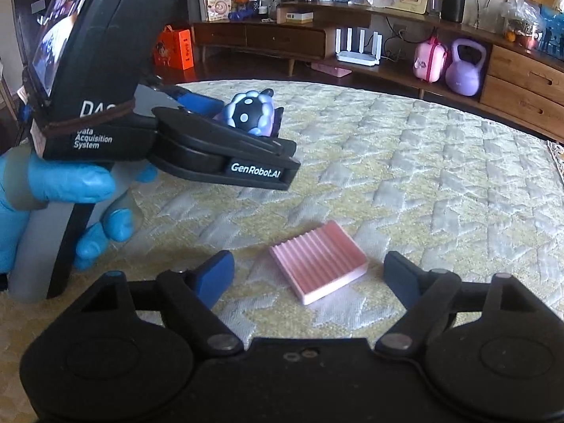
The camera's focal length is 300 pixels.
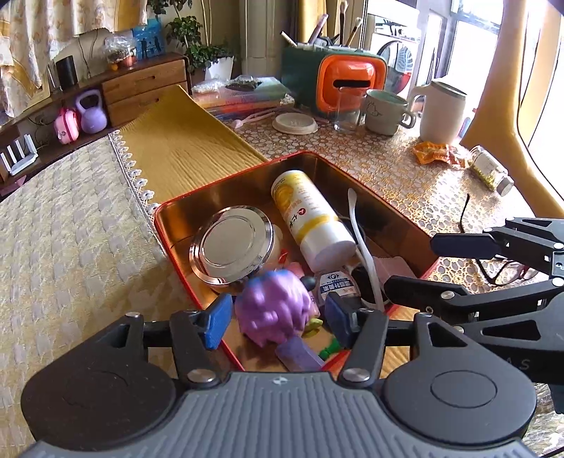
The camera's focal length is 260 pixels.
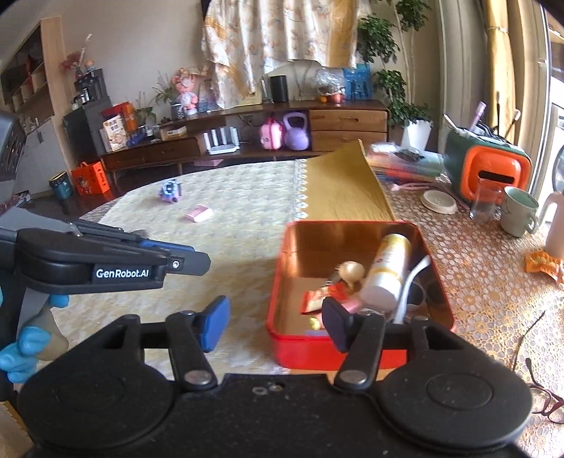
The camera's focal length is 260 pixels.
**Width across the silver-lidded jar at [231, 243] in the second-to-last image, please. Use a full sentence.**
The true width of the silver-lidded jar at [231, 243] in the second-to-last image is 76 mm.

